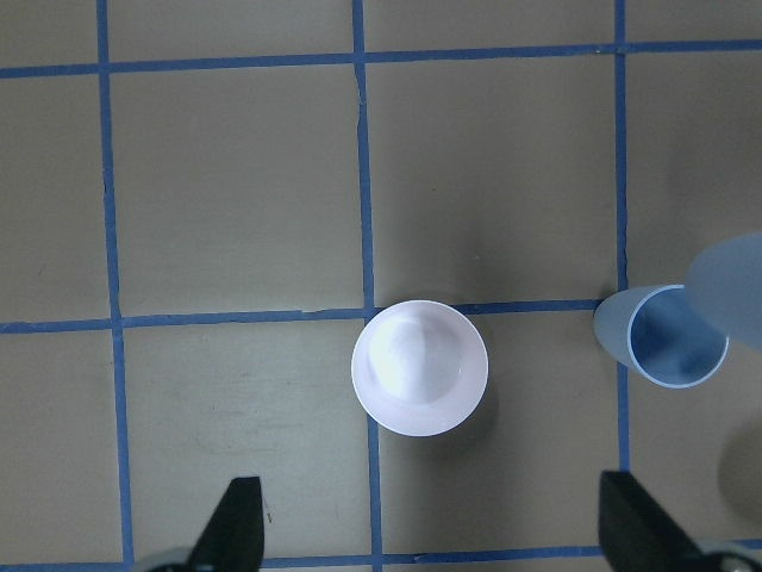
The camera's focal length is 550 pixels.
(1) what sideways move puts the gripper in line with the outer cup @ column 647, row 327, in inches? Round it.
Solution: 9 in to the right.
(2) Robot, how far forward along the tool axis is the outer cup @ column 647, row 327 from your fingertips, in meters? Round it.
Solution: Approximately 0.36 m.
